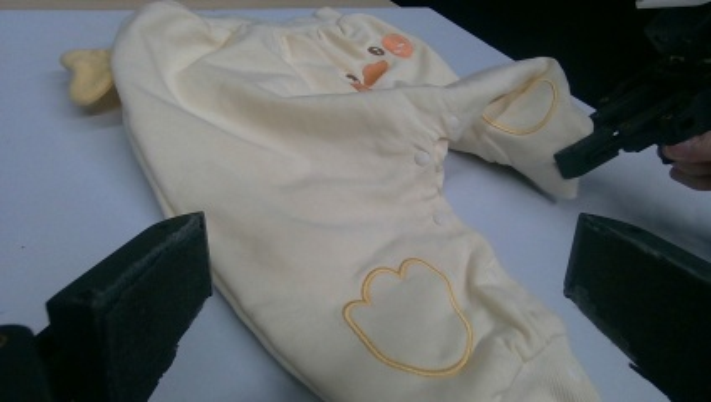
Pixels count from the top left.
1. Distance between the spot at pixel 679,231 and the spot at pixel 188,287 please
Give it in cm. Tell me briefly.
42.3 cm or so.
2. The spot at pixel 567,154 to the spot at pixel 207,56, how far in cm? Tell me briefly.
Somewhere around 26.5 cm.
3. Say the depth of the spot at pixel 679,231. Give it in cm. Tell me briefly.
It's 33.4 cm away.
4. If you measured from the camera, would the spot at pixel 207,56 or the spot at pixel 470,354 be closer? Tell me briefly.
The spot at pixel 470,354 is nearer the lens.
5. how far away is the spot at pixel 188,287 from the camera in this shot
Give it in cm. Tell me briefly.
About 7.6 cm from the camera.
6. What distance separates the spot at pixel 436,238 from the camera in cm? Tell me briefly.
Depth: 20.7 cm.
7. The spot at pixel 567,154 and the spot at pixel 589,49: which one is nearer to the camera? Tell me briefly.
The spot at pixel 567,154 is closer to the camera.
